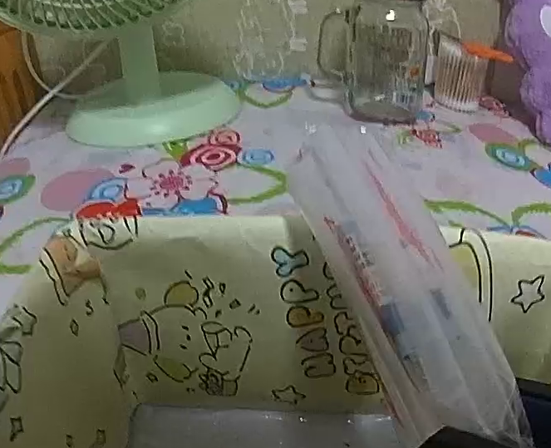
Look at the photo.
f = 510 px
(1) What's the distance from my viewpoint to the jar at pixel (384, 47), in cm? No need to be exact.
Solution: 46
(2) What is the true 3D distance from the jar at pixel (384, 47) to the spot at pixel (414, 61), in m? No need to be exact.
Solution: 0.03
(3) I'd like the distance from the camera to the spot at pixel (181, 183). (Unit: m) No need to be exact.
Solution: 0.39
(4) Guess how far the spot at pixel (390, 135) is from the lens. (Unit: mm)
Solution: 477
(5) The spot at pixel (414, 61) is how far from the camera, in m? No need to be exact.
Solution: 0.47
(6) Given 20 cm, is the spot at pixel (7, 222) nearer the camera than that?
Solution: no
